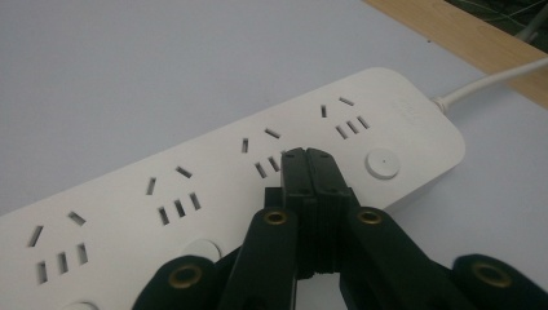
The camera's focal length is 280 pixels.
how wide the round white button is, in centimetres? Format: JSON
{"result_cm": 1.5}

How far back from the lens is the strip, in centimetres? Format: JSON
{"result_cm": 11.2}

